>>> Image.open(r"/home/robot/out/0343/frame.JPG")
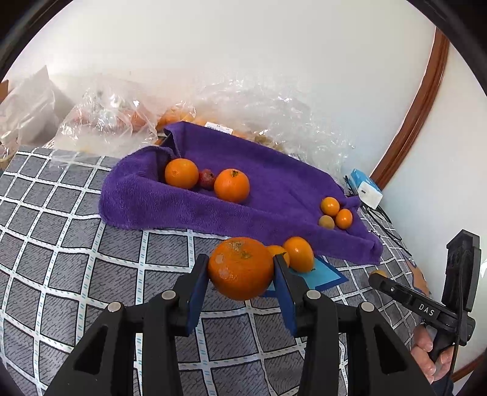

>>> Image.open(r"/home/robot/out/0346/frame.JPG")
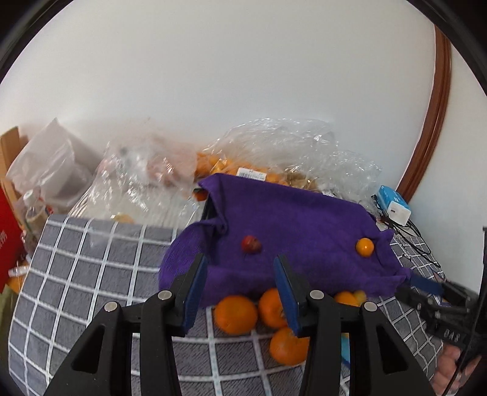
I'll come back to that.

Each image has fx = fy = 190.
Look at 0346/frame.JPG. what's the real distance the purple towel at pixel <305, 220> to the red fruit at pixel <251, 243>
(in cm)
~14.4 centimetres.

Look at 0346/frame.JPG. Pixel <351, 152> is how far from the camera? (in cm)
~40.2 centimetres.

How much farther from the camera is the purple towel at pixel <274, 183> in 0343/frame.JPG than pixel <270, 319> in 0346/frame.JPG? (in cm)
16.2 centimetres.

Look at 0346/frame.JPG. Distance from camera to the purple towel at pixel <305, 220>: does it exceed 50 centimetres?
Nope.

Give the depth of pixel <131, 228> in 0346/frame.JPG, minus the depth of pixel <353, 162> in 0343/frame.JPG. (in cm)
-34.8 centimetres.

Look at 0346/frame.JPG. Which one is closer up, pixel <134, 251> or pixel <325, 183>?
Pixel <134, 251>.

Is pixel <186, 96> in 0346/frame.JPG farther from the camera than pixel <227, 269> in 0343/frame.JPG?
Yep.

